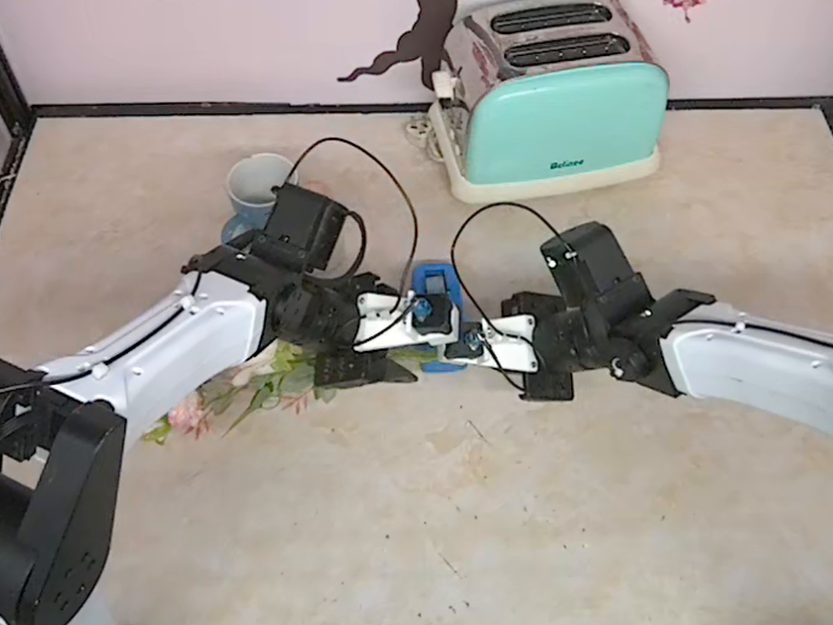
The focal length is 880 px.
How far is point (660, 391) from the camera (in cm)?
68.8
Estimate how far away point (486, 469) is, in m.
0.908
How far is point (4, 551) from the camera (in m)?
0.464
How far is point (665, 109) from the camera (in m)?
1.070
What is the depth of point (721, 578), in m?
0.843
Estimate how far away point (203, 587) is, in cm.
84.2
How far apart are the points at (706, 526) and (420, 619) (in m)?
0.296
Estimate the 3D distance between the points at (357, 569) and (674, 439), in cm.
35.4
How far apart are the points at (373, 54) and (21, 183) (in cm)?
49.9
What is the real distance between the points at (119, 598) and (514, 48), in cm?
71.7
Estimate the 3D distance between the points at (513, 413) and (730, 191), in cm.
43.1
